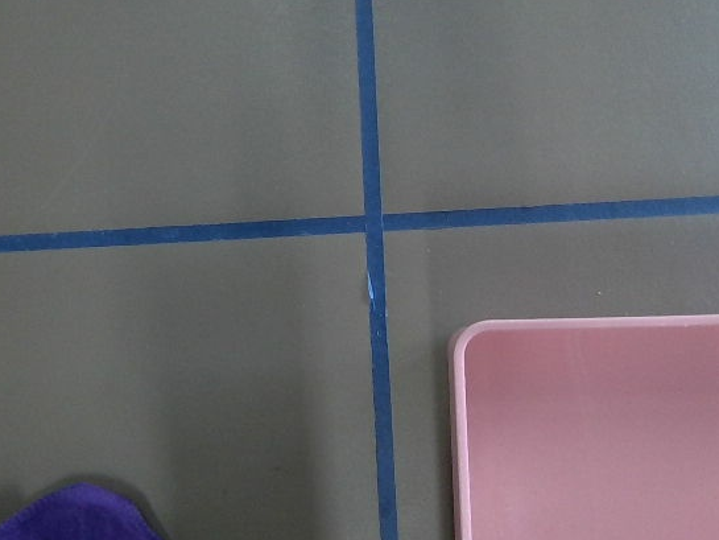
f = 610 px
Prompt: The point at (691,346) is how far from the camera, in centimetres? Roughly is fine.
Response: 35

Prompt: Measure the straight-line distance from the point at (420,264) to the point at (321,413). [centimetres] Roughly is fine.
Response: 10

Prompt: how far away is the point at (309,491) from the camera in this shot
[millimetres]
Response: 358

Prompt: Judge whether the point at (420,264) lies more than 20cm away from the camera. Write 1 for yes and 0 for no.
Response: 1

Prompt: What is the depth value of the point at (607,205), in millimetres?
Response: 357

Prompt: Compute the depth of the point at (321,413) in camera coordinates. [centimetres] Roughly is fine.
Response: 36

